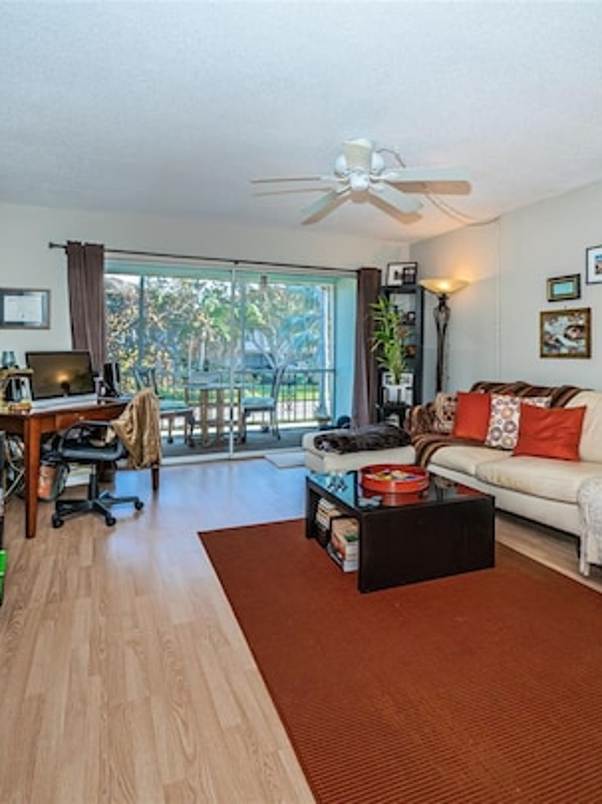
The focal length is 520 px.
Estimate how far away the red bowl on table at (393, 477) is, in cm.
279.7
